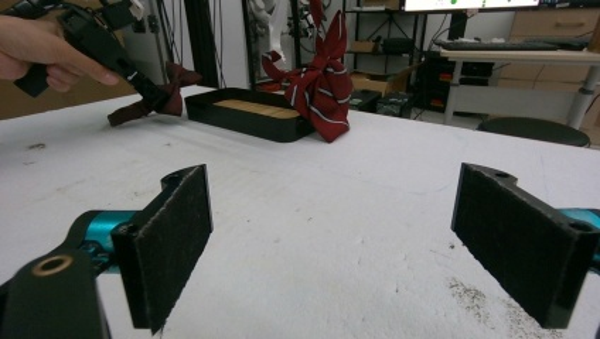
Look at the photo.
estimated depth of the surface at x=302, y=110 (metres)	0.35
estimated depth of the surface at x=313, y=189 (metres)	0.27
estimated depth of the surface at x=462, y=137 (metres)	0.37
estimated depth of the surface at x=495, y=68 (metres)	2.06
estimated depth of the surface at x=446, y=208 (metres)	0.24
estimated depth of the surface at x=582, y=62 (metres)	1.09
